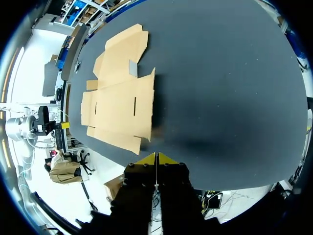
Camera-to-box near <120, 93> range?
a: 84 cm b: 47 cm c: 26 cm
c
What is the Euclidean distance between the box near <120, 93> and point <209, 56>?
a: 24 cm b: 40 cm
a
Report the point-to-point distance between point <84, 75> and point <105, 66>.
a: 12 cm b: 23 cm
b
